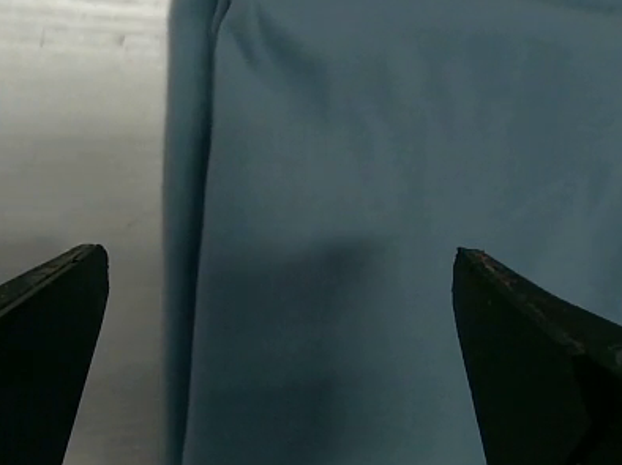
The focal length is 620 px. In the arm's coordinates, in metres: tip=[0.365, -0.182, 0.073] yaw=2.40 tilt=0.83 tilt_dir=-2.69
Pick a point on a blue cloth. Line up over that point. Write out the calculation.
Blue cloth: at (411, 82)
Spot straight below the gripper: (219, 222)
Gap right in the image ~ 0.069 m
Gap up in the image ~ 0.047 m
Image right, in the arm's axes = (cos(yaw), sin(yaw)) = (cos(2.40), sin(2.40)) = (-0.737, 0.675)
Image up, in the arm's axes = (-sin(yaw), cos(yaw)) = (-0.675, -0.737)
Move = gap right * image right + gap up * image up = 0.069 * (-0.737, 0.675) + 0.047 * (-0.675, -0.737) = (-0.083, 0.012) m
Goal = tip + move = (0.365, -0.182) + (-0.083, 0.012) = (0.282, -0.170) m
Length of the move = sqrt((-0.083)**2 + 0.012**2) = 0.084 m
Lined up to begin with (within 0.02 m)? 0.084 >= 0.02, so no
